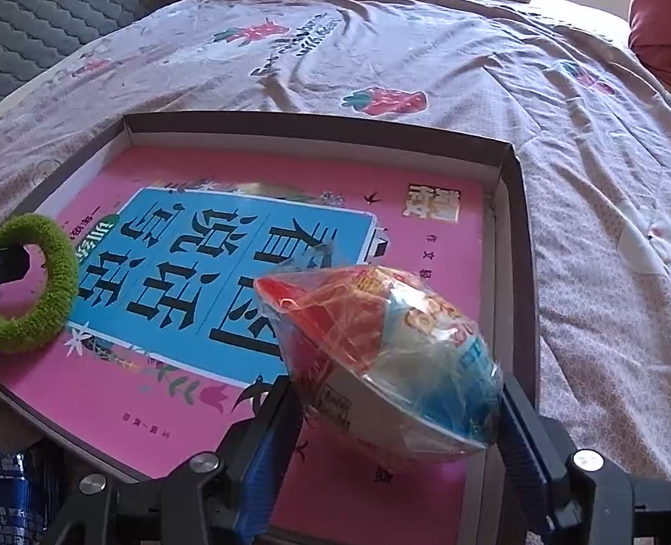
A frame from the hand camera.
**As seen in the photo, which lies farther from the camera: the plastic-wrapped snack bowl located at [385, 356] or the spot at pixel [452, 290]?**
the spot at pixel [452, 290]

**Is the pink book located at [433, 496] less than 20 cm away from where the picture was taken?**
yes

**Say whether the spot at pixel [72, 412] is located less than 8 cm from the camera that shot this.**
no

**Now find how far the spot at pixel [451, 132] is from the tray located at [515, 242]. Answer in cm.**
9.2 cm

